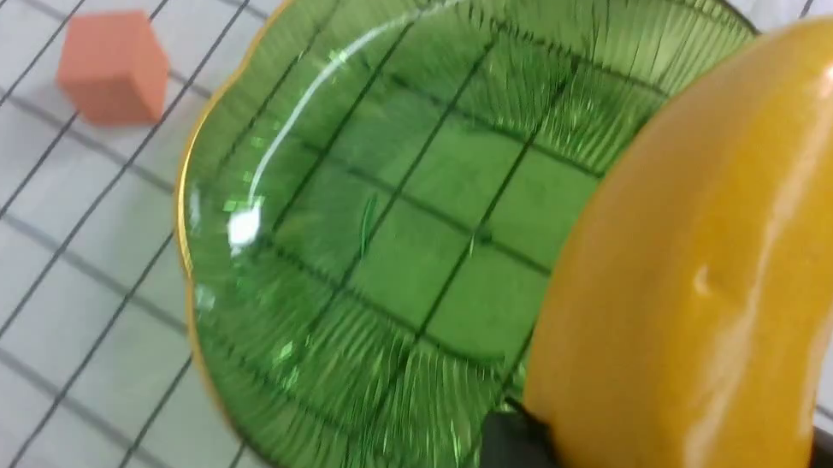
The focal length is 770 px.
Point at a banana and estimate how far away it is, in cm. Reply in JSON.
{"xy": [708, 302], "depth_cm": 9.3}
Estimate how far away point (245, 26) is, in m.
0.382
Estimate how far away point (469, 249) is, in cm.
32.2
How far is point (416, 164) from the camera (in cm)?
34.0
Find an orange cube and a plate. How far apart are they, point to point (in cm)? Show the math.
Orange cube: pixel (115, 67), depth ≈ 33.6 cm
Plate: pixel (383, 241), depth ≈ 32.8 cm
Gap across the image ≈ 13.9 cm
Depth gap = 33.6 - 32.8 = 0.8 cm
Total distance = √(gap across the image² + depth gap²) = √(13.9² + 0.8²) = 13.9 cm
